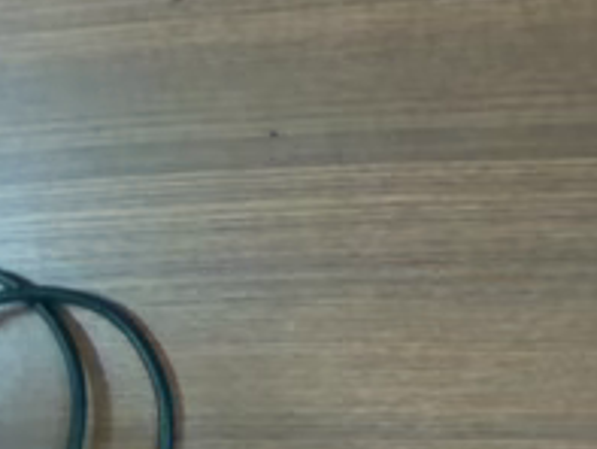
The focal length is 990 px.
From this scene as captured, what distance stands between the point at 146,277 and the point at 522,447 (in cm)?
15.0

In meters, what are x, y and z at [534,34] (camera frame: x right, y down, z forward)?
(0.090, -0.072, 0.369)

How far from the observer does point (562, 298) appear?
1.122 feet

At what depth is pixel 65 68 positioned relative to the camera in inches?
15.83

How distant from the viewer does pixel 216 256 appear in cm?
37.0

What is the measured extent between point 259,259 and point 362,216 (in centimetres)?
4.1

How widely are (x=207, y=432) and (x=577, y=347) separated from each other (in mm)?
134

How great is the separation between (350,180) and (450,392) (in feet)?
0.283

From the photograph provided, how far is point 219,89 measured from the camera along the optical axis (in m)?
0.387

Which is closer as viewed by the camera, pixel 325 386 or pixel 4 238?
pixel 325 386

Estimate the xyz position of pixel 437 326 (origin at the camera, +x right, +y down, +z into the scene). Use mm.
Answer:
(50, 36, 348)

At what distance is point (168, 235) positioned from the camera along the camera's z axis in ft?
1.232

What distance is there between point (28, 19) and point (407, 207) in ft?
0.586

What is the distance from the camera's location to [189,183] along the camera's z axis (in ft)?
1.245

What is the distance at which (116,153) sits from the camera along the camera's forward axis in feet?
1.274

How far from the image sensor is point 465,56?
372mm

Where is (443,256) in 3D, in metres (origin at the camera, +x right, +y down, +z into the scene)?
(0.053, 0.011, 0.354)

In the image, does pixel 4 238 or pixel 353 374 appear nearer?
pixel 353 374

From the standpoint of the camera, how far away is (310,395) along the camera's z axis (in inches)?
13.78

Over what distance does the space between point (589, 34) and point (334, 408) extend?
167mm
